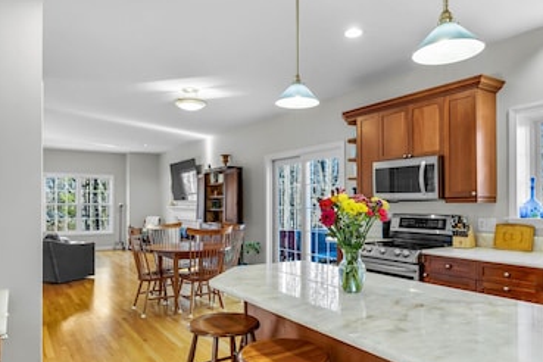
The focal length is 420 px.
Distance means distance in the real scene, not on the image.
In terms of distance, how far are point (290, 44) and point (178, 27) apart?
97 centimetres

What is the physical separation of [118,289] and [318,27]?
4.79 meters

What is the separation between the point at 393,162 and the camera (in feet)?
13.3

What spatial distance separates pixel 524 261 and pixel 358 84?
2.72 metres

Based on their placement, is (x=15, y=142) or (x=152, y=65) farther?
(x=152, y=65)

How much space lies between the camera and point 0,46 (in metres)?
2.47

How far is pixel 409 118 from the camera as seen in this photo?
3.93 metres

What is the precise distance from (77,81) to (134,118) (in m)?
1.99

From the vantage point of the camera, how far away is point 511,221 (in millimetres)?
3462

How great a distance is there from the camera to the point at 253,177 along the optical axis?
6991 mm

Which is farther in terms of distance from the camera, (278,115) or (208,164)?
(208,164)

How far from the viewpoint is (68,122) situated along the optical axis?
7.24 meters

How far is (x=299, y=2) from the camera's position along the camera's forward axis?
299cm

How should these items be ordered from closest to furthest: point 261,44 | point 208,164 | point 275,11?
point 275,11 → point 261,44 → point 208,164

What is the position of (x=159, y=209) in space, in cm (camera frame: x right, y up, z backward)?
(-307, -81, -1151)

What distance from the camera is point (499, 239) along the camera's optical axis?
346 cm

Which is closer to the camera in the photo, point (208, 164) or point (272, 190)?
point (272, 190)

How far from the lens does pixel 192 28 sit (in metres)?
3.43

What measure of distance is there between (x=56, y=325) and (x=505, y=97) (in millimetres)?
4850

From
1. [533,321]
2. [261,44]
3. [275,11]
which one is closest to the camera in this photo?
[533,321]

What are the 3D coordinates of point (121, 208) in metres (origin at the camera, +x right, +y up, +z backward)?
(-4.06, -0.75, -11.35)

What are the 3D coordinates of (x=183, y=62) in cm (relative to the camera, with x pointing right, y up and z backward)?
(-87, 116, -420)

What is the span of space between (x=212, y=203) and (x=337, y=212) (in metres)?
6.37
